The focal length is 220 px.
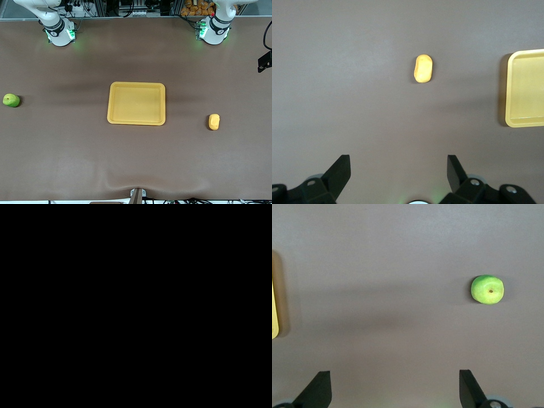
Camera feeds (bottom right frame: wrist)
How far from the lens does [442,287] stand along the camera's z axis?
2.024 ft

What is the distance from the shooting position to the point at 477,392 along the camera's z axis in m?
0.120

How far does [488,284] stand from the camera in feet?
1.787

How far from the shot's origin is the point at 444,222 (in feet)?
1.878

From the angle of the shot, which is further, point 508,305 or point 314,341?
point 314,341

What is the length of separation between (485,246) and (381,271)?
0.964ft

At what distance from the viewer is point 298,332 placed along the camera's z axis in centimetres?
67.5

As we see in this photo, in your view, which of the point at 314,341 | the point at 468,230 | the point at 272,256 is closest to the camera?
the point at 468,230

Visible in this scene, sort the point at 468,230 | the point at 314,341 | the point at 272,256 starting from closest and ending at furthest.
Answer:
the point at 468,230 < the point at 272,256 < the point at 314,341

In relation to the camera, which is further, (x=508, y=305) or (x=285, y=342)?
(x=285, y=342)

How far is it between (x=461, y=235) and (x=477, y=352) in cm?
34.8

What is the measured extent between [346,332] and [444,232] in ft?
1.346

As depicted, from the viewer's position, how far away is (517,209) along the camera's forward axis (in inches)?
21.86

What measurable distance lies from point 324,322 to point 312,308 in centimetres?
5.4

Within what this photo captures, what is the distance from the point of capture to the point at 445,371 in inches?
26.89

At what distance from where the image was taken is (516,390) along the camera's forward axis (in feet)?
2.254

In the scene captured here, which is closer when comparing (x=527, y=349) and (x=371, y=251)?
(x=371, y=251)

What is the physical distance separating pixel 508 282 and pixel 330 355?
573 mm

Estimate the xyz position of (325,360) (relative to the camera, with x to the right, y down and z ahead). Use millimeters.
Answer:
(-260, 170, 694)

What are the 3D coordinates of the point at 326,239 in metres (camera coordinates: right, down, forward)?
(-0.226, -0.187, 0.599)

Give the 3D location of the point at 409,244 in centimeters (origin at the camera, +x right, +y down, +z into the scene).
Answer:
(0.5, -17.0, 59.2)

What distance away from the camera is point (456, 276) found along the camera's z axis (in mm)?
608

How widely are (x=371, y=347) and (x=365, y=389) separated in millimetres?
148
